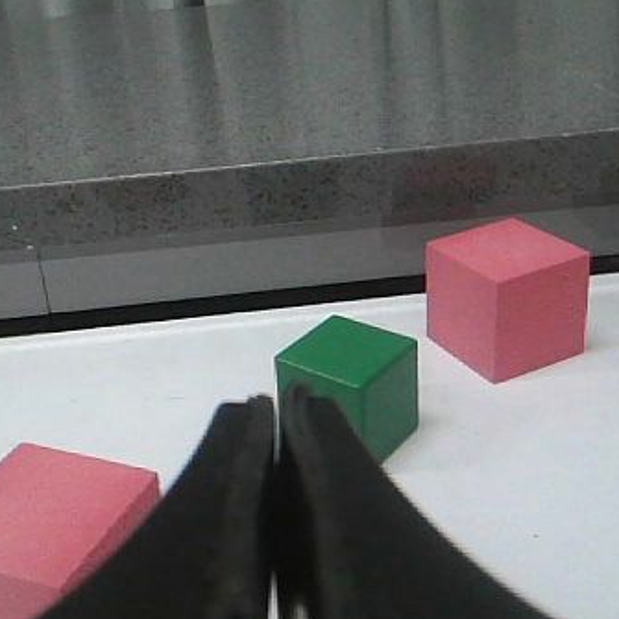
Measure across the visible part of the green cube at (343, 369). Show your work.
Actual size ≈ 6.8 cm
Edge pixels: (295, 342), (418, 412)
Size in the image = √((418 − 295)² + (412 − 342)²) = 142 px
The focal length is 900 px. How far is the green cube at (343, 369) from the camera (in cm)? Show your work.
Distance = focal length × actual size ÷ size in the image = 900 × 6.8 ÷ 142 = 43.1 cm
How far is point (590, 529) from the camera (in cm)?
36.9
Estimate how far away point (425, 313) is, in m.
0.544
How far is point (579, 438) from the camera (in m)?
0.422
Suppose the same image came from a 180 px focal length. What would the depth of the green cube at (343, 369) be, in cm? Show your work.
Distance = focal length × actual size ÷ size in the image = 180 × 6.8 ÷ 142 = 8.6 cm
